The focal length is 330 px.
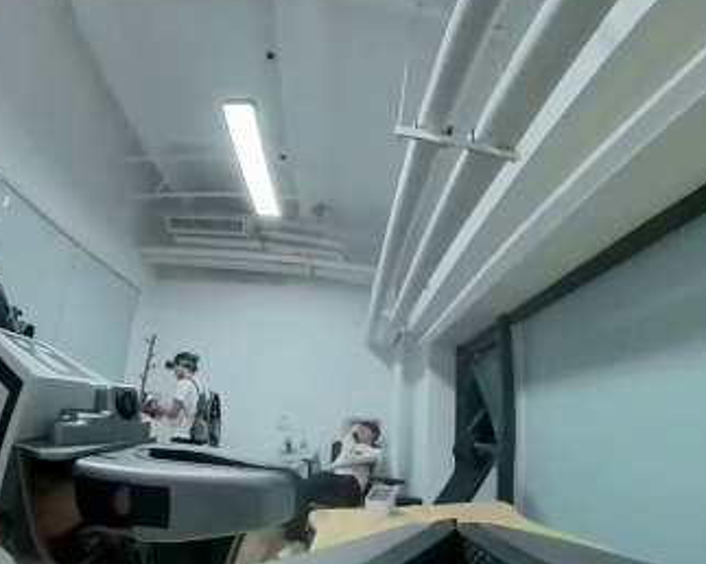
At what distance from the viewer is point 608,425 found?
93.8 centimetres

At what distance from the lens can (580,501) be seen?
0.980 metres

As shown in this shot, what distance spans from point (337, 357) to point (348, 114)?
7.825 ft

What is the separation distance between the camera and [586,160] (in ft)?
2.918

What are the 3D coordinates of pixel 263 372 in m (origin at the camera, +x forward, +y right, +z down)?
(3.572, -0.993, 0.939)

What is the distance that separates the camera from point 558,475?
46.60 inches

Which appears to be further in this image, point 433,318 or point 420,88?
point 433,318

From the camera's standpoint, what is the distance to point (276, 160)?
124.92 inches

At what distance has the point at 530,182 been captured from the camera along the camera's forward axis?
3.788 feet

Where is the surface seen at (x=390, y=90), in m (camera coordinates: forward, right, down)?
(2.286, 0.196, -1.359)

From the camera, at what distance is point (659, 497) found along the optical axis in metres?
0.604

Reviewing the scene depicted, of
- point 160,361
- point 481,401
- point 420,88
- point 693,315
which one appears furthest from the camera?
point 160,361

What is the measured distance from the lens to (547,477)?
1273 mm

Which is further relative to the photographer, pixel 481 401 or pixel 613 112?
pixel 481 401

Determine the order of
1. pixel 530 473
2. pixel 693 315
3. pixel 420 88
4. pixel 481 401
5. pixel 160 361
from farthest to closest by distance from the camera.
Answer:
pixel 160 361, pixel 481 401, pixel 420 88, pixel 530 473, pixel 693 315

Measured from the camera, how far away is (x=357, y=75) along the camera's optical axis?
224.3 centimetres

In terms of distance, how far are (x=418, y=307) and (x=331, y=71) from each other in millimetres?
1911

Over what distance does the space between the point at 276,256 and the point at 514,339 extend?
8.973ft

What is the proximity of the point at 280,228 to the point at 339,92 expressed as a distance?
5.940 feet

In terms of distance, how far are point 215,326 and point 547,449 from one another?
11.626 ft

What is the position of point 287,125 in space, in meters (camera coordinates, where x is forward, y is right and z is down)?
(2.803, -0.575, -1.285)

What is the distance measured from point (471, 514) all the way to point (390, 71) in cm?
257.7

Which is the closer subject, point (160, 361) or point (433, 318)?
point (433, 318)
